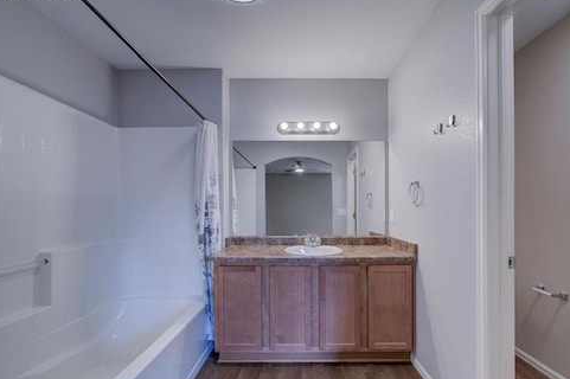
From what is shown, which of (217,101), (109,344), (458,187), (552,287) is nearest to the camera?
(458,187)

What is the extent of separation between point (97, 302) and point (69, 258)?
1.56 feet

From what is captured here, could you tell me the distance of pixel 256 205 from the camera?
2.93 metres

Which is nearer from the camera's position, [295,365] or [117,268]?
[295,365]

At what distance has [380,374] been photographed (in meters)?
2.04

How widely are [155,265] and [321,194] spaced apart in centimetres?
171

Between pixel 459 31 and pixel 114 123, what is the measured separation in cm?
286

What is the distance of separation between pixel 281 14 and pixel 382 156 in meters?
1.53

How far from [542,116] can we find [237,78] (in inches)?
103

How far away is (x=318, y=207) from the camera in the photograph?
2872mm

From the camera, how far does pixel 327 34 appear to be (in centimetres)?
220

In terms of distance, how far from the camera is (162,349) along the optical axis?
1.68 m

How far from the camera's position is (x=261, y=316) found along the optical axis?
2.25 m

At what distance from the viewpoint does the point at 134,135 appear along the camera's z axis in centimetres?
282

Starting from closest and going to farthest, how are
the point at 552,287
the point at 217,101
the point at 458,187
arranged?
the point at 458,187 → the point at 552,287 → the point at 217,101

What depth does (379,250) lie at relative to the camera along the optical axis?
8.20 feet

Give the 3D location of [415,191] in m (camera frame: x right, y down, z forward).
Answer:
(1.02, 0.02, 2.14)

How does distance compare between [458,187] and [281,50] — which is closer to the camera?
[458,187]

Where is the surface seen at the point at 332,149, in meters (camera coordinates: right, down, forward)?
(0.50, -0.39, 2.91)

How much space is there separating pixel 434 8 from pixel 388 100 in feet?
3.27

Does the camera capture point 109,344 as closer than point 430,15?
No

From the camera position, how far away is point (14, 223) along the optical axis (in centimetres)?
179

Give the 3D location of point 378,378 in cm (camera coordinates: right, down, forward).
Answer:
(70, 141, 199)
